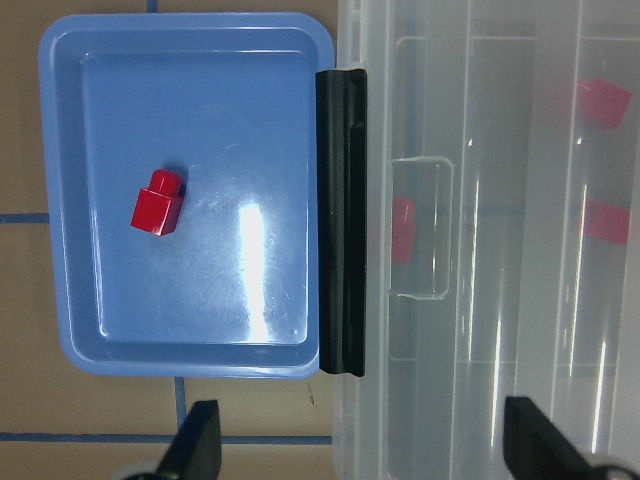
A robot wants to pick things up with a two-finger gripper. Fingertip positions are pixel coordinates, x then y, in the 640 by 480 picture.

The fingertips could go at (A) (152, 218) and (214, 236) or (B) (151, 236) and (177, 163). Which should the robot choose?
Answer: B

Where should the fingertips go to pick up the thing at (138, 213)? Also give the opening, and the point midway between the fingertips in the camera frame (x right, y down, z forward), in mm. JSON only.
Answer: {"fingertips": [[133, 191], [195, 210]], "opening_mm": 62, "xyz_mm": [-150, -39, 441]}

